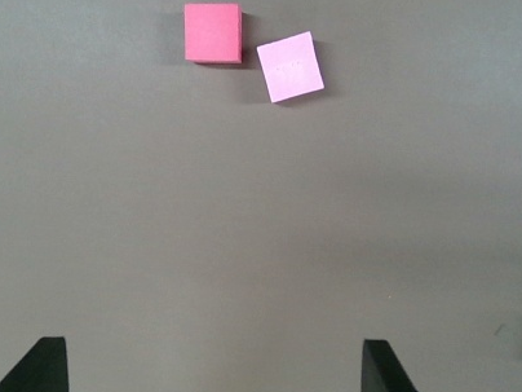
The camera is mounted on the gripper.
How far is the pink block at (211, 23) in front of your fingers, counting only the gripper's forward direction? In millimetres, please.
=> The pink block at (211, 23): 397 millimetres.
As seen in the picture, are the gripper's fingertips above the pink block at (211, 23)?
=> No.
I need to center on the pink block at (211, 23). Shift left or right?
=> Going by the photo, left.
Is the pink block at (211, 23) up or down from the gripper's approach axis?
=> It's up.
